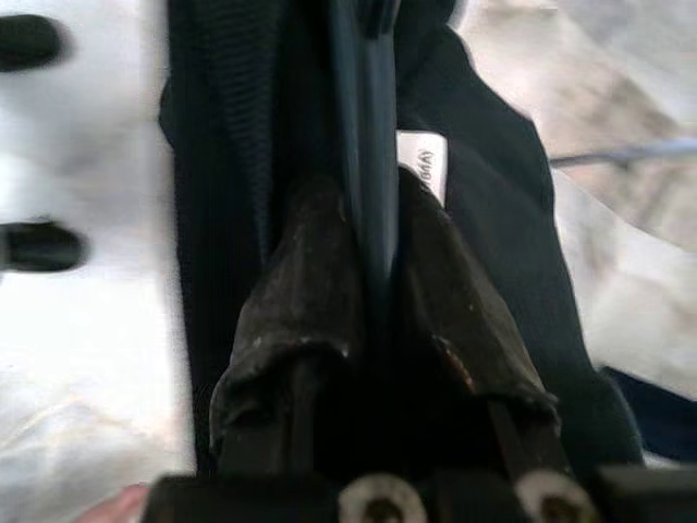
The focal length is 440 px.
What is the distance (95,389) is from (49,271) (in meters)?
0.191

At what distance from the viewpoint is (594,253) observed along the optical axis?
1020 mm

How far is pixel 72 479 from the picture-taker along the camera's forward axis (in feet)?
2.194

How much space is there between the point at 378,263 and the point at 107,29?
772 mm

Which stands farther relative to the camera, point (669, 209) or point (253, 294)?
point (669, 209)

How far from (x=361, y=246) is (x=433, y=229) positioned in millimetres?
11

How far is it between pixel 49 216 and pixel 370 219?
0.714 m

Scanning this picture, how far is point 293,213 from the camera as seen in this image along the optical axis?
0.068m

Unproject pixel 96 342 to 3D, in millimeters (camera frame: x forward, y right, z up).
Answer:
(666, -384, -132)

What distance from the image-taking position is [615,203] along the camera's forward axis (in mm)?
1037

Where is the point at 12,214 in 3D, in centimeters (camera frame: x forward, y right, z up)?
(61.4, -47.1, 5.9)

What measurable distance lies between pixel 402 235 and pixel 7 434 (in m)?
0.800

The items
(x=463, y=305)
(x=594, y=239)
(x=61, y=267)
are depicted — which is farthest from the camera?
(x=594, y=239)

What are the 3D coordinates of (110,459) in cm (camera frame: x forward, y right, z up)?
(68.6, -37.3, -31.9)

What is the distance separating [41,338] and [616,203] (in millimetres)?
1183

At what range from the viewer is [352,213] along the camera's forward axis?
6.7 centimetres

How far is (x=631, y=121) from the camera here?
103.4cm

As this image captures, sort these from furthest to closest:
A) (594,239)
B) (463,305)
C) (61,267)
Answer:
(594,239), (61,267), (463,305)

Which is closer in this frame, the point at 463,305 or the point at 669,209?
the point at 463,305

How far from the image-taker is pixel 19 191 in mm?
616

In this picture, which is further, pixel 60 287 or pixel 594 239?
pixel 594 239

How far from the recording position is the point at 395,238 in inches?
2.58

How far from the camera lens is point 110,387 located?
0.679m
